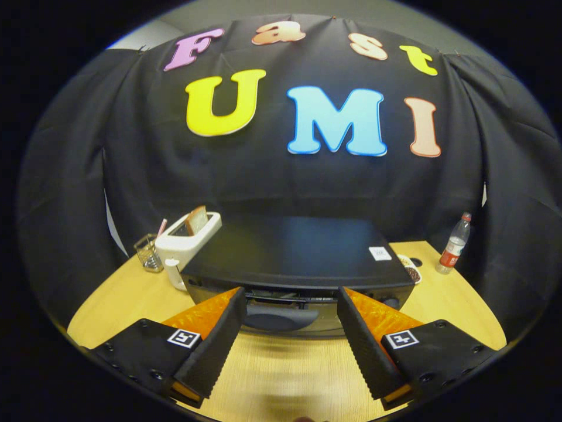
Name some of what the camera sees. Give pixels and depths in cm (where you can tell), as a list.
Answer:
- curved dark handle (279,318): 17.2 cm
- pale wooden table (280,369)
- white toaster (188,239): 37.5 cm
- plastic bottle (454,244): 35.7 cm
- black toaster oven (298,258): 25.8 cm

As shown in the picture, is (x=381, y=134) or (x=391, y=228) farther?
(x=391, y=228)

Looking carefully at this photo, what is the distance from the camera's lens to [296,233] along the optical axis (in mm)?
337

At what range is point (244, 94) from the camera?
51.9 cm

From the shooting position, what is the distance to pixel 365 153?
0.568 metres

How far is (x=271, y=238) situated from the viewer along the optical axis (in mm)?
319

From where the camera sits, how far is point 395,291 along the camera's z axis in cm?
18.5

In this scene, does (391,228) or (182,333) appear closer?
(182,333)

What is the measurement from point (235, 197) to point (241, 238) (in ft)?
1.147

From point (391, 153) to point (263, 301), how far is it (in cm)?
65.2

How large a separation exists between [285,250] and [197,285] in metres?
0.145

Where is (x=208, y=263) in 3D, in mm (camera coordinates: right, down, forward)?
(-106, 85, 246)

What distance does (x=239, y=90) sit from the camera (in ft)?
1.682

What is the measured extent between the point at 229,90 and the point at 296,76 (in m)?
0.239

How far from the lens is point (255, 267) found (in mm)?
239

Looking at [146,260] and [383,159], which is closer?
[146,260]

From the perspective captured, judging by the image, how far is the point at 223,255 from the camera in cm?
26.9

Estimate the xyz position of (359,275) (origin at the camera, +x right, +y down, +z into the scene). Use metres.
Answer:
(0.097, 0.093, 0.209)
